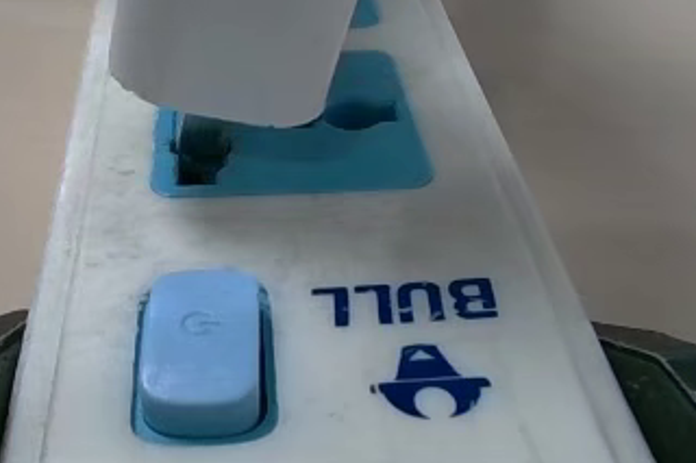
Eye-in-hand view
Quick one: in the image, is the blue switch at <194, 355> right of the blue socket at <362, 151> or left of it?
left
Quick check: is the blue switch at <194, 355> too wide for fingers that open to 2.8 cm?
no
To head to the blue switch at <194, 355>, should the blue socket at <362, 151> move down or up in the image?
down
